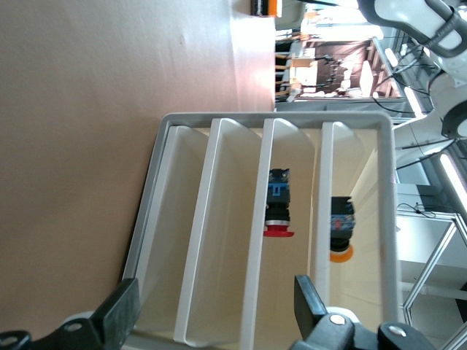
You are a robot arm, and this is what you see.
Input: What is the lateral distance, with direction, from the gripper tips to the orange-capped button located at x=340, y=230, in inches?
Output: 4.8 in right
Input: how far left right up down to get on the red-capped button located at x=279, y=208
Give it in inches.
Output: 2.3 in right, 0.5 in up
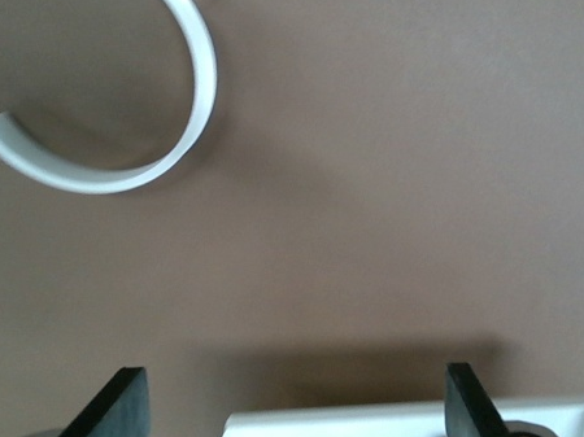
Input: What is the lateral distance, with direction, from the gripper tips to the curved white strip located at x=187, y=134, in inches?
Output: 3.4 in left
